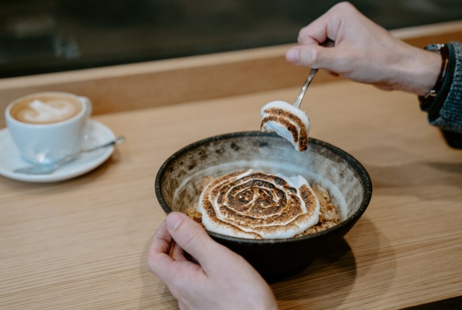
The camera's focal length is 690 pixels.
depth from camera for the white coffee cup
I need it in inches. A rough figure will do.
It's about 28 inches away.

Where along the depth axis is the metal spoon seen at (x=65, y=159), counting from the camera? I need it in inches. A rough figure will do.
Approximately 30 inches.

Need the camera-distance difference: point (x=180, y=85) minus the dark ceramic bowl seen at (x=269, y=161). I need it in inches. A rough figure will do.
Estimated 8 inches.

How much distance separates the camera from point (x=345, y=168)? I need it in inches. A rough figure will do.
25 inches.

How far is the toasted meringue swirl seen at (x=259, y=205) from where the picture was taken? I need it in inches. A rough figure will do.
Roughly 24 inches from the viewpoint.

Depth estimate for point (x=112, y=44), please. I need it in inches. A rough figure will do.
The depth is 36 inches.

